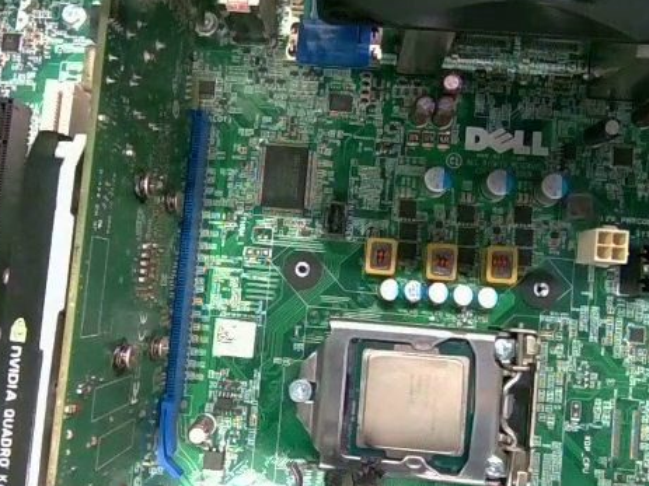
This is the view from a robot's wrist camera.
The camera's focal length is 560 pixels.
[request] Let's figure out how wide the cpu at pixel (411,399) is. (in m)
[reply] ~0.031 meters.
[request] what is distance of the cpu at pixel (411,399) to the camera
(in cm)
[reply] ~16.7 centimeters.
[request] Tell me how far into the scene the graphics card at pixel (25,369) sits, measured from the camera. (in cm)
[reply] ~10.7 centimeters.
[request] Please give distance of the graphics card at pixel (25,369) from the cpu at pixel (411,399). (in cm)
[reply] ~10.6 centimeters.
